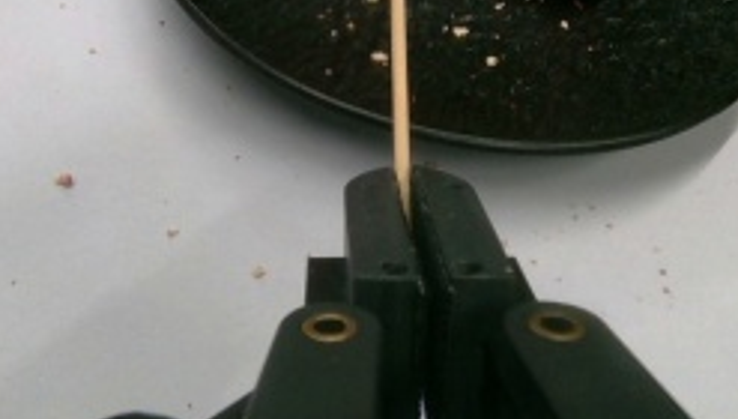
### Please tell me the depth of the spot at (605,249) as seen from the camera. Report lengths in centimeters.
about 17.4 cm

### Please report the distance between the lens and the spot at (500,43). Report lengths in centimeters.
about 19.8 cm

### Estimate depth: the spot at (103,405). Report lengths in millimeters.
about 134 mm

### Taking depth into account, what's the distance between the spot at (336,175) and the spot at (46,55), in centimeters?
about 9.4 cm

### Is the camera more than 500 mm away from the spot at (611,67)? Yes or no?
no

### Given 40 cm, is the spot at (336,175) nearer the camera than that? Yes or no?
yes

